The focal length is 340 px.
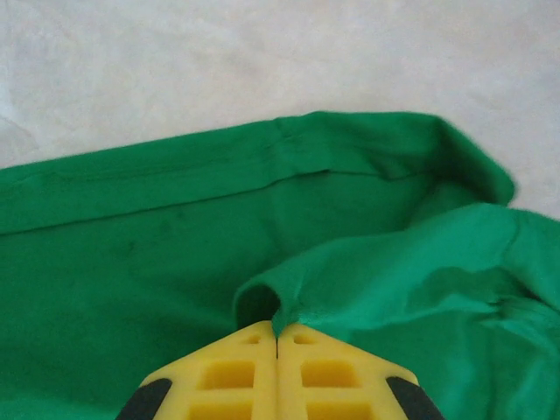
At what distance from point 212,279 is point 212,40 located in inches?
5.59

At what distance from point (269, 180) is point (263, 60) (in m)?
0.08

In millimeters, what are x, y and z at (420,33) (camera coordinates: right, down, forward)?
(127, -154, 296)

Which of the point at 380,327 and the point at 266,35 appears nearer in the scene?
the point at 380,327

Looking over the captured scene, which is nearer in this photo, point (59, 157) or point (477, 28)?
point (59, 157)

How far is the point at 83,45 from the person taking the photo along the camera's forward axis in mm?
175

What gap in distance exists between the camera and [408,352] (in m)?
0.17

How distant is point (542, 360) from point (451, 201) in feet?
0.34

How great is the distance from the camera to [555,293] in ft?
0.66

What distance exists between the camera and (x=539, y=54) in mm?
382

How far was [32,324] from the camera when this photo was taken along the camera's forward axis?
0.14 meters

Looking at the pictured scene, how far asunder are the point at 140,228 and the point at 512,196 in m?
0.23

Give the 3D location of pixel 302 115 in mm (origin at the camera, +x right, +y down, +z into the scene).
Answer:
(17, -59, 212)

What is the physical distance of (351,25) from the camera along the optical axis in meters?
0.26

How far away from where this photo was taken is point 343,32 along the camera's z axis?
0.841 feet

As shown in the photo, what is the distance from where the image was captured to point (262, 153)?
201mm

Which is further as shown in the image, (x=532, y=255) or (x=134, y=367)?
(x=532, y=255)
